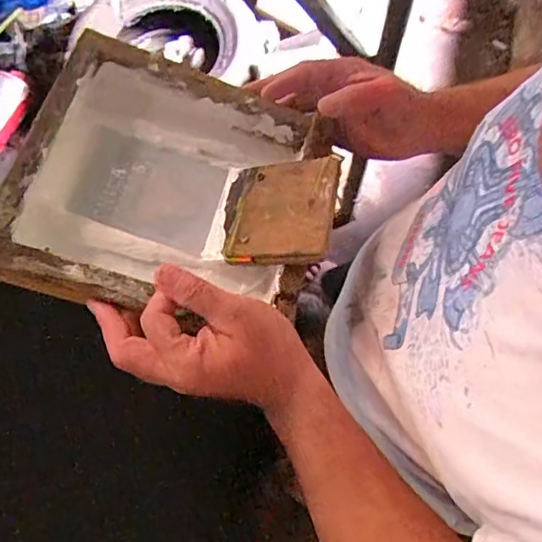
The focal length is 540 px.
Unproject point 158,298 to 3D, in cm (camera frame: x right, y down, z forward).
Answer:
(-8.1, 2.0, 38.6)

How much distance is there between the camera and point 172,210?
0.503 metres

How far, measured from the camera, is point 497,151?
1.149ft

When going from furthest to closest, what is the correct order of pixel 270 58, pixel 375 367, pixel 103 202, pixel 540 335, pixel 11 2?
pixel 11 2 → pixel 270 58 → pixel 103 202 → pixel 375 367 → pixel 540 335

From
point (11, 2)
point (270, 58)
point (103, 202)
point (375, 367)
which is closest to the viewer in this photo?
point (375, 367)

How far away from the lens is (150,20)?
177.4 centimetres

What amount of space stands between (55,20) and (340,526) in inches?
78.57

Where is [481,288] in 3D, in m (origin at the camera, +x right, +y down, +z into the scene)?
(0.122, 0.010, 0.311)

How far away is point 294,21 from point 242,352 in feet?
5.207

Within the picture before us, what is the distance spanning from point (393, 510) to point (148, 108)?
0.411 m

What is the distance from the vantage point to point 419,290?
0.399 metres

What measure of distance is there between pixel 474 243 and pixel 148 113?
33.8 cm

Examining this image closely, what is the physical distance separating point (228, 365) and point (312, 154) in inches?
9.08

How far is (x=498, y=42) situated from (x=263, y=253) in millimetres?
1867

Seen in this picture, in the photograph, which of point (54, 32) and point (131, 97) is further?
point (54, 32)

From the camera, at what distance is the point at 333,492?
37.7 centimetres

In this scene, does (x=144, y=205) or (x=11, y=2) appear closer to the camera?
(x=144, y=205)

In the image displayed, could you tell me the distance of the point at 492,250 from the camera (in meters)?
0.317

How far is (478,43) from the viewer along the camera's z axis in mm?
1960

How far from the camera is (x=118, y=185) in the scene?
0.500 m

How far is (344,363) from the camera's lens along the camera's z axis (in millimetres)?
514

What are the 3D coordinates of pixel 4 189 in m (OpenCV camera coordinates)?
(-0.213, -0.065, 0.430)

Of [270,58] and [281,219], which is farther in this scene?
[270,58]
